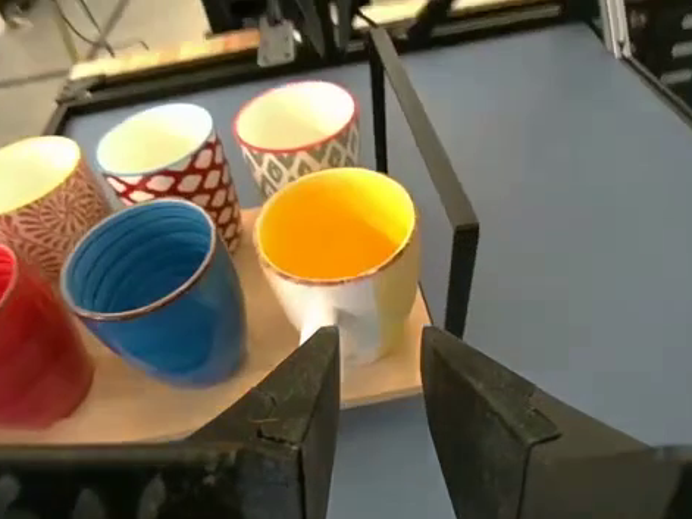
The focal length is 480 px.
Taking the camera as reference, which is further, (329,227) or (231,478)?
(329,227)

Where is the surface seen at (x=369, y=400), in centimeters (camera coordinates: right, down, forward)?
(1.5, 8.8, 29.7)

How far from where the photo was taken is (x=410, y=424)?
1.069ft

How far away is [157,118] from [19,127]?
113.42 inches

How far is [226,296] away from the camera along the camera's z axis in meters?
0.262

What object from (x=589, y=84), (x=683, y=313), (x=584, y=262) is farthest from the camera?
(x=589, y=84)

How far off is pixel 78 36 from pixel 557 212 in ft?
12.329

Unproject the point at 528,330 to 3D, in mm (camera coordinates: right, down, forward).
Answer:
(138, 53, 361)

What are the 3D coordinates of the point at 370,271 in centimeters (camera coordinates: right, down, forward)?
(1.1, 0.5, 21.9)

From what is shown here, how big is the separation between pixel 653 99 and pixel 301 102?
1.398ft

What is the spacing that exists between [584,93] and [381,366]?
441mm

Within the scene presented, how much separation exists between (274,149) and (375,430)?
0.199m

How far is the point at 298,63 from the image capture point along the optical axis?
0.673 meters

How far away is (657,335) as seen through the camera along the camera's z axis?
34.6cm

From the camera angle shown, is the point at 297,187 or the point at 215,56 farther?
the point at 215,56

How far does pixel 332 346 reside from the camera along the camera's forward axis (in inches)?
3.67

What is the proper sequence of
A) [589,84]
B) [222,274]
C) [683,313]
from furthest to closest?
[589,84]
[683,313]
[222,274]

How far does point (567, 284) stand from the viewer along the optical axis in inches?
15.11

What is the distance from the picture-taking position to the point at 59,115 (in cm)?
65.7

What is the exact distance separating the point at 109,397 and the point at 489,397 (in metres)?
0.311

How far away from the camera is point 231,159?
547mm

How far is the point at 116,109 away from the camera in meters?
0.671

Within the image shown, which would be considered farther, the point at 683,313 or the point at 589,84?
the point at 589,84
